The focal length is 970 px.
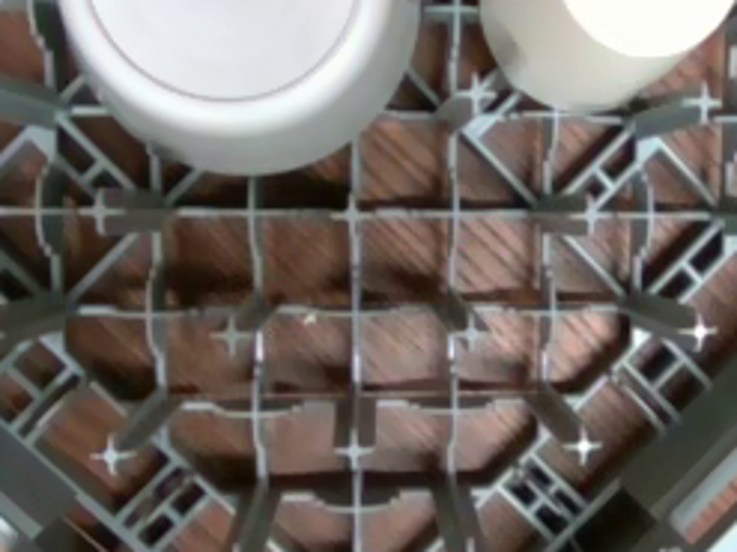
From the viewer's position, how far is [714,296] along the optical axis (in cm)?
38.8

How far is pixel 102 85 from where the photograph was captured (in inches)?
11.87

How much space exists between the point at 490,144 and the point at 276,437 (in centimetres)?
14.4

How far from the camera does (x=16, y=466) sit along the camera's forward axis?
369mm

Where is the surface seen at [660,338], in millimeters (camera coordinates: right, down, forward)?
(118, 25, 381)

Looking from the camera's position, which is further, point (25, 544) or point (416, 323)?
point (416, 323)

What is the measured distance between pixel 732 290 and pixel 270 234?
189mm

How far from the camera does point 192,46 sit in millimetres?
294

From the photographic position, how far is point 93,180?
0.378 metres

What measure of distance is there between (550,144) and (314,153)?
0.102 metres

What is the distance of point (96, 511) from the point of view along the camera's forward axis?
38.3cm

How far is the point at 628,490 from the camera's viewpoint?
1.218ft

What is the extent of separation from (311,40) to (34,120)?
0.123m

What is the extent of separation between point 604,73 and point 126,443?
20.9cm

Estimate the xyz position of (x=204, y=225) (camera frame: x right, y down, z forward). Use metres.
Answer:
(-0.062, -0.019, 0.388)

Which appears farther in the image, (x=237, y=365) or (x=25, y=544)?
(x=237, y=365)

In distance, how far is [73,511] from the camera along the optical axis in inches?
14.93

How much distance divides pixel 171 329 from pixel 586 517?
18.1cm

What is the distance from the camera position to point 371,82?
31.1 centimetres

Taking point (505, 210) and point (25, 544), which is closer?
point (25, 544)

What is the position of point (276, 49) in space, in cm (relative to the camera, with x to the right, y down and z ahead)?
(-2.6, -6.6, 29.4)
